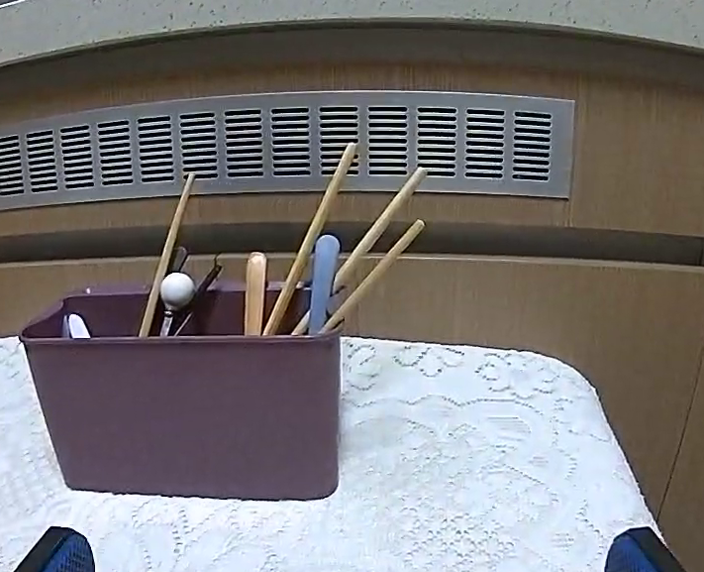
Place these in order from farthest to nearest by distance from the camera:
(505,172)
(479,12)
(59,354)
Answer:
1. (505,172)
2. (479,12)
3. (59,354)

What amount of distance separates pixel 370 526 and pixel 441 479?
0.060m

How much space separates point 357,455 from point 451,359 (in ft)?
0.458

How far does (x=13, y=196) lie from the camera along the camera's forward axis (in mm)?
492

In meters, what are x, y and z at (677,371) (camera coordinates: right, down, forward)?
(0.299, 0.072, 0.499)

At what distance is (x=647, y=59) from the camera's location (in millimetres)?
423

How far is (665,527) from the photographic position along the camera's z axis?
0.558 metres

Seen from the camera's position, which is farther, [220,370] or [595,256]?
[595,256]

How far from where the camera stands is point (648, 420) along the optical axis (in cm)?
51.6

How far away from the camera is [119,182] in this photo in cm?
48.3

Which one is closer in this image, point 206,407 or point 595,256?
point 206,407

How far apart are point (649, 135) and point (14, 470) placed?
535 mm

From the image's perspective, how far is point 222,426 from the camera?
1.051ft

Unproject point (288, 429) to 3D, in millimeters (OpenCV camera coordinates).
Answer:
(-34, 77, 321)

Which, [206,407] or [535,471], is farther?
[535,471]

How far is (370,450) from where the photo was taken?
1.258 feet

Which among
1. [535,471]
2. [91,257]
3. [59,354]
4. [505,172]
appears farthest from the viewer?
[91,257]

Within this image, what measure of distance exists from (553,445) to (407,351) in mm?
153

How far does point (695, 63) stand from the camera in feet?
1.374

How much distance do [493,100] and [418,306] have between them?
0.178 metres

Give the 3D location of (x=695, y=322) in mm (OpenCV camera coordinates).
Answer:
(307, 26, 484)

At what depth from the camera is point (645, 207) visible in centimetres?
46.0

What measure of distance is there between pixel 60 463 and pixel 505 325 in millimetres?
358
